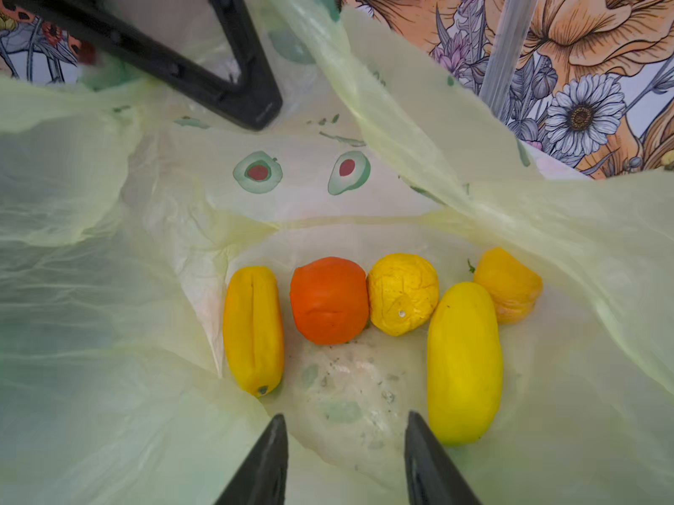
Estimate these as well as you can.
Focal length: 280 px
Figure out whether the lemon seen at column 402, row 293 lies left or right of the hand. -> Right.
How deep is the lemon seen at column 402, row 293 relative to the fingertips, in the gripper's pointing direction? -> 13.8 cm.
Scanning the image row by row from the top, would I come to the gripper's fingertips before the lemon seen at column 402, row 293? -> No.
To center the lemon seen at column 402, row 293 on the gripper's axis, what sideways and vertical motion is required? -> 5.0 cm right and 3.6 cm down.
